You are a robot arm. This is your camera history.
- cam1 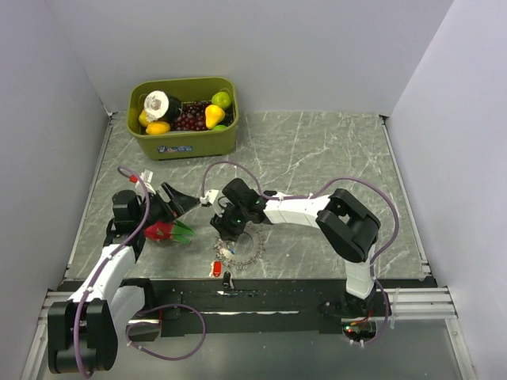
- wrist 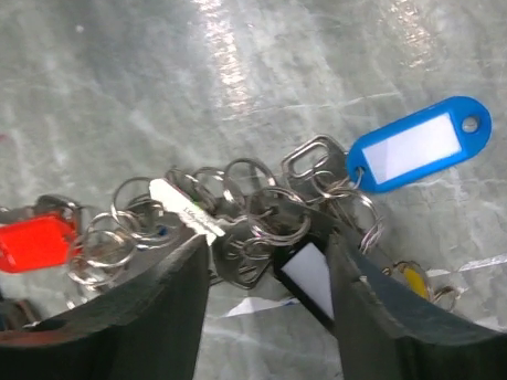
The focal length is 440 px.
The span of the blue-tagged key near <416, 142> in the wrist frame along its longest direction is 0.050 m.
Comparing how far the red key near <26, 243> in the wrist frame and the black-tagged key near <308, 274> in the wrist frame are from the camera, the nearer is the black-tagged key.
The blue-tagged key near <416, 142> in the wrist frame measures 0.021 m across.
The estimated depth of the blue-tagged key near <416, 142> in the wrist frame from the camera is 0.146 m.
